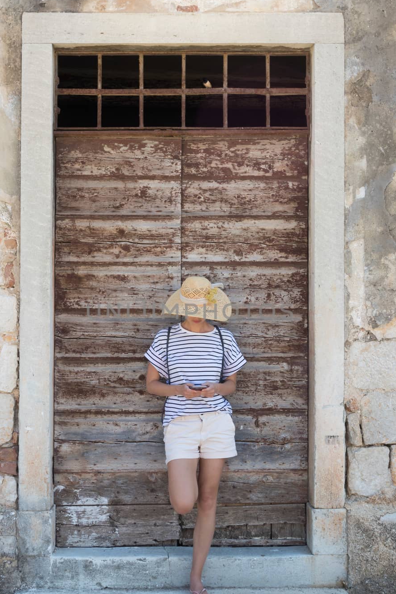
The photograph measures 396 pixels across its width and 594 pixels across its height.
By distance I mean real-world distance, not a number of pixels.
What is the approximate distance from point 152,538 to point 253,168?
101 inches

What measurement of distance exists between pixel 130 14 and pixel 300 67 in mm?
1212

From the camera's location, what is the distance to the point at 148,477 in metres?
3.93

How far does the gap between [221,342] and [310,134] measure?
1546 mm

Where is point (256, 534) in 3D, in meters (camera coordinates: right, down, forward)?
(0.39, 1.59, 3.96)

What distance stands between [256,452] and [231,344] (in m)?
0.82

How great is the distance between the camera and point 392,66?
12.8 ft

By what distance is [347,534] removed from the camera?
3.78 m

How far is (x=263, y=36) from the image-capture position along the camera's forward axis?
3.87 metres

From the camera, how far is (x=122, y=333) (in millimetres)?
3955

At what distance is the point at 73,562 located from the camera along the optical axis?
3713mm

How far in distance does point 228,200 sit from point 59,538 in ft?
8.24

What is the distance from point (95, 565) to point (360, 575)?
1.69 meters

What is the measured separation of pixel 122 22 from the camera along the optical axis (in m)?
3.85

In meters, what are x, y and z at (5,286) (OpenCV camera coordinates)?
(-1.24, -0.07, 3.81)

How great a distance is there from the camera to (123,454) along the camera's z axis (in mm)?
3927

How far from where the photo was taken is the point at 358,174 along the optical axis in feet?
12.8

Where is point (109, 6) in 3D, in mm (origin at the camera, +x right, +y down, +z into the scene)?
(-570, -1874, 3858)
